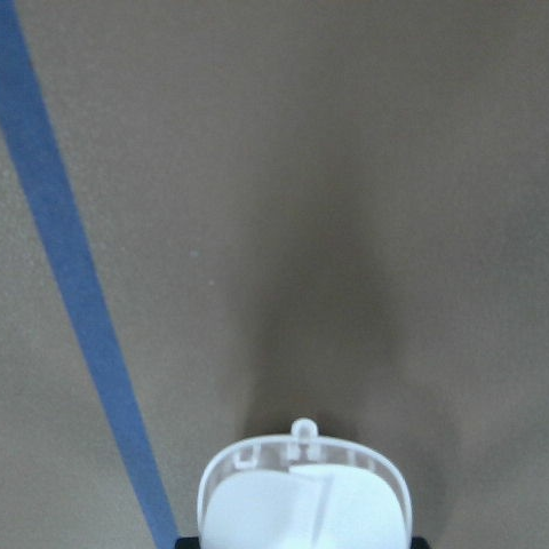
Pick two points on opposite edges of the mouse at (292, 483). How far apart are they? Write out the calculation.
Physical size ≈ 5.8 cm
Edges: (199, 483), (405, 483)
Size in the image = 405 - 199 = 206 px
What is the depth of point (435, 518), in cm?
18.0
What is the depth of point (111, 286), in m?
0.13
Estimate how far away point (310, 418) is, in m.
0.15
